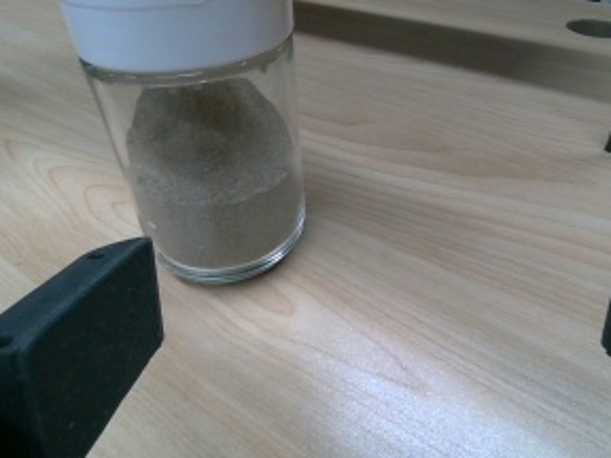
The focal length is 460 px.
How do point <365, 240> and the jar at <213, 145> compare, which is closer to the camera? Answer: the jar at <213, 145>
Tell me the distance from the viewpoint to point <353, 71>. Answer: 30.7 centimetres
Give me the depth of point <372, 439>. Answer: 12.3 centimetres
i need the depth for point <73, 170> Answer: 22.6 centimetres
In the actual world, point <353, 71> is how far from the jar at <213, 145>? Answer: 20.4 centimetres
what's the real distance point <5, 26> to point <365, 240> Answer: 37.6 centimetres
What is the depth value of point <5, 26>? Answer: 38.6 centimetres
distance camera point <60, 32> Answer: 37.1 centimetres
